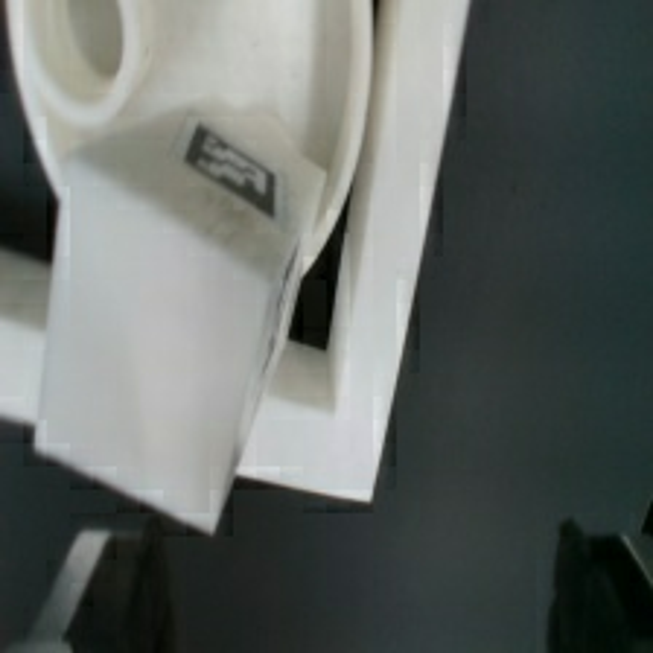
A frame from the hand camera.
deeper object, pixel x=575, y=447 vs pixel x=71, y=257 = pixel x=575, y=447
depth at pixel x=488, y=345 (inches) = 7.9
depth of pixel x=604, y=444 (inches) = 8.7
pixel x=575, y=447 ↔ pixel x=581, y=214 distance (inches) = 2.6
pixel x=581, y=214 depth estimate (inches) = 7.5
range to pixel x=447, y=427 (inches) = 8.2
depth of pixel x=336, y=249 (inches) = 7.1
